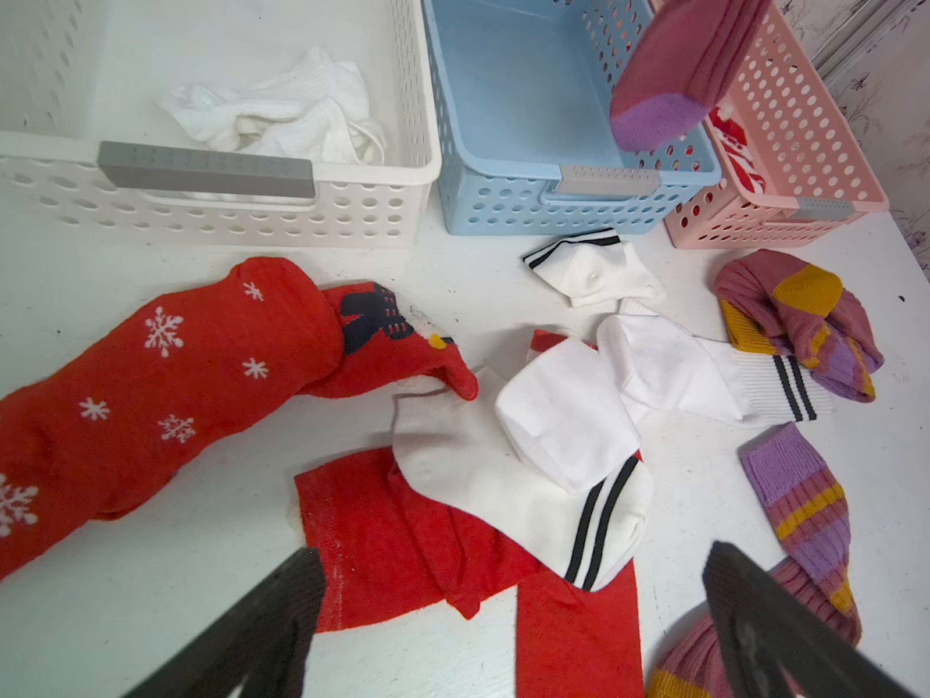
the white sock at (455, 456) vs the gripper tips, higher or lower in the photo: higher
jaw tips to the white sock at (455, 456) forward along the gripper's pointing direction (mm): 114
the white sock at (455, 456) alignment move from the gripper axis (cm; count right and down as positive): -3.5, 7.0
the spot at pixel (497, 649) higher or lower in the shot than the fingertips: lower
